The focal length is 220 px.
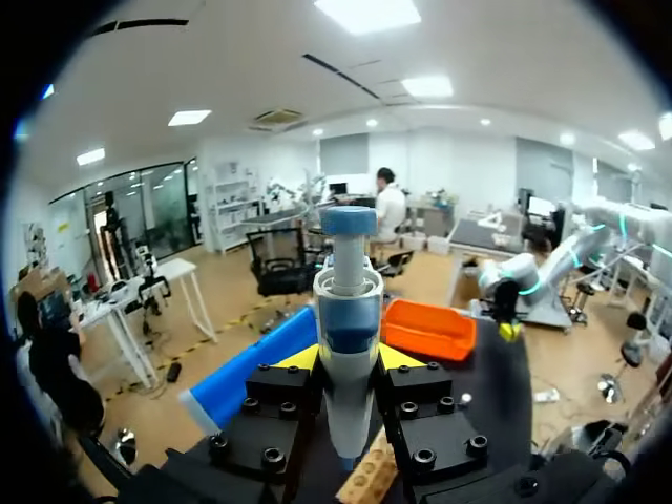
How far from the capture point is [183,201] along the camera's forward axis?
4.28 metres

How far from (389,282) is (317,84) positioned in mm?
2833

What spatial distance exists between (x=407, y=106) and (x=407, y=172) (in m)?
2.13

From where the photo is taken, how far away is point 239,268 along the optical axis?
3.35 m

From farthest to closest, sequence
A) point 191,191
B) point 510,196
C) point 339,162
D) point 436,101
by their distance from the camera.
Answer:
point 339,162 → point 191,191 → point 510,196 → point 436,101

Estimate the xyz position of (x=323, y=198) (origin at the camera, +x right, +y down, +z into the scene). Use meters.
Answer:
(-0.351, -0.957, 3.231)

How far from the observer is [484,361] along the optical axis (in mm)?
534

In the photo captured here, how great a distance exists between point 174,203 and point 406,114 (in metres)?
5.51

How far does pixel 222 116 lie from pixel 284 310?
10.823ft

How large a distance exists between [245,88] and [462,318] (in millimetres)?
3237

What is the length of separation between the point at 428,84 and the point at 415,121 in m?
1.90

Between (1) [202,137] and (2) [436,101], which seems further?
(1) [202,137]

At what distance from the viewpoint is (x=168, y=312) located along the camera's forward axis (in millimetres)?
2079

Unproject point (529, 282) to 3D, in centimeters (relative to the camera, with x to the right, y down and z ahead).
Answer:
(55.8, 6.1, 51.4)

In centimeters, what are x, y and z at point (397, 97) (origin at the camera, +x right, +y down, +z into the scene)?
(78.8, -262.1, 274.5)

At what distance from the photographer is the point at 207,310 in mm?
2187

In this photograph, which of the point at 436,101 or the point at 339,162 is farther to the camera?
the point at 339,162

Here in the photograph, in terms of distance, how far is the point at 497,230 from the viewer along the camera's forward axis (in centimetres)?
211.5

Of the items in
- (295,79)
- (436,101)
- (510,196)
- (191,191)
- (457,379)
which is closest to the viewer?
(457,379)

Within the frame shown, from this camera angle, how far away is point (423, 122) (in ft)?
12.44

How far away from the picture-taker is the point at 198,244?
15.849 feet

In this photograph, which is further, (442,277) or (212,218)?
(212,218)

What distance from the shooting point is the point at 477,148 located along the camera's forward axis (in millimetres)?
3921
